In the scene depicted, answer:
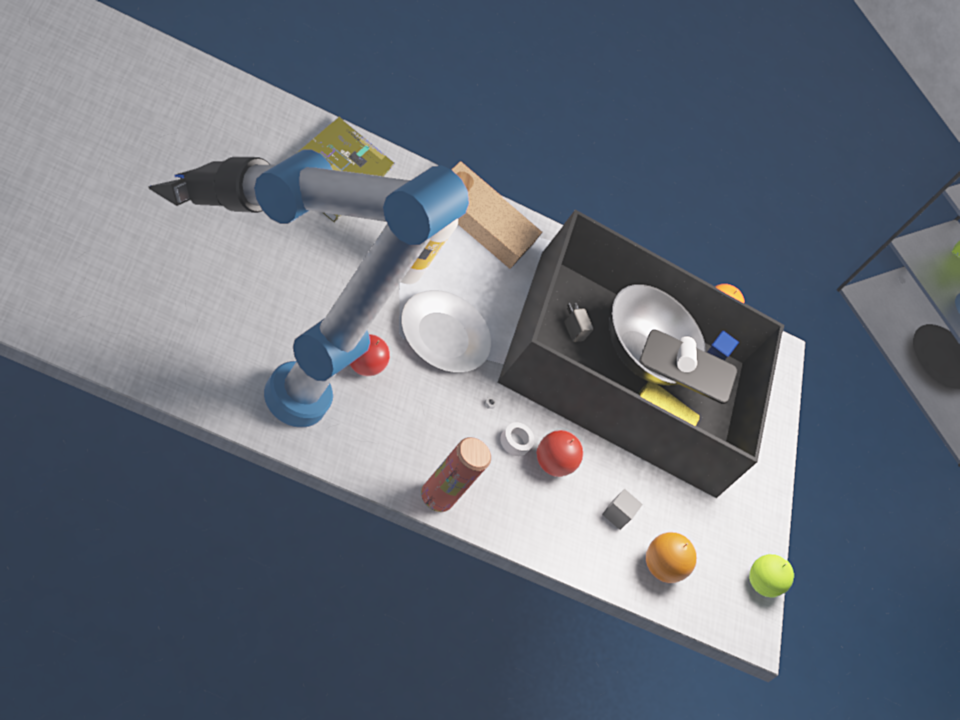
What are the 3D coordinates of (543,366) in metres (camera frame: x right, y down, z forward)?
(0.096, 0.010, 2.496)

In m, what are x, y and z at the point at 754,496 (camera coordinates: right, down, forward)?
(0.441, 0.219, 2.656)

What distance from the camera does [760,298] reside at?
14.044ft

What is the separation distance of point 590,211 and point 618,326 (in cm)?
154.1

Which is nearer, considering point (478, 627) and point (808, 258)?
point (478, 627)

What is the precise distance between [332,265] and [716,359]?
62.8cm

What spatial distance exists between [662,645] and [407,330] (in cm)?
132.2

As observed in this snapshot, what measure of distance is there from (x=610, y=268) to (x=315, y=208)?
2.464ft

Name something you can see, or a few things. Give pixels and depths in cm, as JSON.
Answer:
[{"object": "box", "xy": [496, 222], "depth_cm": 268.6}, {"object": "can", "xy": [456, 474], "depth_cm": 229.1}]

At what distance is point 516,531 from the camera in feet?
7.918

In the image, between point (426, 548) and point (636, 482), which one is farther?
point (426, 548)

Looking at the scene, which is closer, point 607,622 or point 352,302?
point 352,302

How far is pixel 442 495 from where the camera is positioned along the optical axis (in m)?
2.333

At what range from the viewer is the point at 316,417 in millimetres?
2332

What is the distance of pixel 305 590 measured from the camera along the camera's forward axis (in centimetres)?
323.9

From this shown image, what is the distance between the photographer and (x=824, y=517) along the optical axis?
3.955 metres

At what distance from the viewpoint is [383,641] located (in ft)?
10.672

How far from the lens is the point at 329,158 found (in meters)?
2.632
